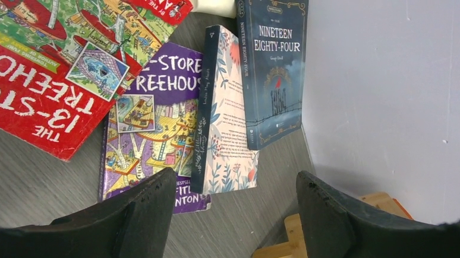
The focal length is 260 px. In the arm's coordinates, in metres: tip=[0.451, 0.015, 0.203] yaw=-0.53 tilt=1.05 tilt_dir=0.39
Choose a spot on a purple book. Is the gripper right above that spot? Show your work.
Purple book: pixel (151, 124)
Going straight down, the gripper lands at: (121, 149)
Error right in the image ~ 0.032 m
Error up in the image ~ 0.025 m
Image right, in the arm's axes = (cos(yaw), sin(yaw)) = (cos(-0.53), sin(-0.53)) = (0.863, -0.506)
Image up, in the arm's axes = (-sin(yaw), cos(yaw)) = (0.506, 0.863)
Move = error right * image right + error up * image up = 0.032 * (0.863, -0.506) + 0.025 * (0.506, 0.863) = (0.040, 0.005) m
Target = tip + move = (0.451, 0.015) + (0.040, 0.005) = (0.491, 0.020) m
Length of the move = sqrt(0.040**2 + 0.005**2) = 0.040 m
Lined up (within 0.02 m)? 0.040 >= 0.02, so no
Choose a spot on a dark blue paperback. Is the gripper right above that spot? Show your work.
Dark blue paperback: pixel (271, 20)
Going straight down, the gripper lands at: (121, 149)
Error right in the image ~ 0.203 m
Error up in the image ~ 0.168 m
Image right, in the arm's axes = (cos(yaw), sin(yaw)) = (cos(-0.53), sin(-0.53)) = (0.863, -0.506)
Image up, in the arm's axes = (-sin(yaw), cos(yaw)) = (0.506, 0.863)
Move = error right * image right + error up * image up = 0.203 * (0.863, -0.506) + 0.168 * (0.506, 0.863) = (0.260, 0.042) m
Target = tip + move = (0.451, 0.015) + (0.260, 0.042) = (0.711, 0.057) m
Length of the move = sqrt(0.260**2 + 0.042**2) = 0.263 m
Lined up (within 0.02 m)? 0.263 >= 0.02, so no
